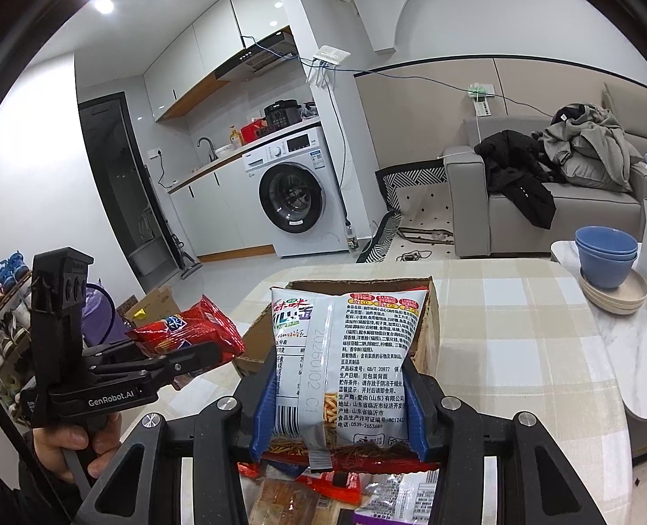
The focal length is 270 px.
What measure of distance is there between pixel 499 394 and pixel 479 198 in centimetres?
121.0

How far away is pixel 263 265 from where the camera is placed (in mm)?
2240

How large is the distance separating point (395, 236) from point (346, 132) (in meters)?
0.834

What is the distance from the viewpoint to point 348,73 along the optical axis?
5.445ft

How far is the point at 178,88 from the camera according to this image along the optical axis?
1995 mm

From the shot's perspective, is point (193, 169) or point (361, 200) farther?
point (193, 169)

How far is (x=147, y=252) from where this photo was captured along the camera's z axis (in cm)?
318.3

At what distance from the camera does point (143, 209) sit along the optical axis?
2.989 metres

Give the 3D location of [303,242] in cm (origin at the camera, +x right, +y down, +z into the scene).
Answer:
(-15.8, -15.5, 210.4)

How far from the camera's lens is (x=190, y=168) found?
8.995 ft

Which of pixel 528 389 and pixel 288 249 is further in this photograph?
pixel 288 249

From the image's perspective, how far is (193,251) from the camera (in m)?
2.881

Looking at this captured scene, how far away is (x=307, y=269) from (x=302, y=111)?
1623 mm

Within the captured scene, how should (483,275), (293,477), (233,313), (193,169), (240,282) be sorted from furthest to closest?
(193,169)
(240,282)
(233,313)
(483,275)
(293,477)

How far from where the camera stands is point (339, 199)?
1.803 m

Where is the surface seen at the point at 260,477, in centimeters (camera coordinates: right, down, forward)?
(-8.0, 25.0, 23.1)

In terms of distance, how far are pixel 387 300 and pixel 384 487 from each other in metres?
0.179

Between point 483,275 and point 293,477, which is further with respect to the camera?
point 483,275

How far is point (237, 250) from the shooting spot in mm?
2553

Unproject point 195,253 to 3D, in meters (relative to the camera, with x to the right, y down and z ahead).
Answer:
(-1.507, -0.133, 2.897)

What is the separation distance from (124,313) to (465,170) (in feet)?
7.343

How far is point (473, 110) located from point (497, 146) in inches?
27.46

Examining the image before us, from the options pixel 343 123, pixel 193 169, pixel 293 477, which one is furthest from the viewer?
pixel 193 169
